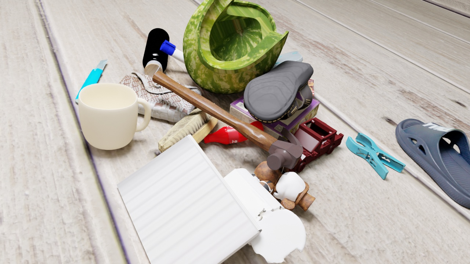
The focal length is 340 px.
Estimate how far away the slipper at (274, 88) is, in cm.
69.2
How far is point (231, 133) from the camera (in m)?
0.654
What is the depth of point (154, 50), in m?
0.846
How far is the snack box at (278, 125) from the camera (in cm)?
75.0
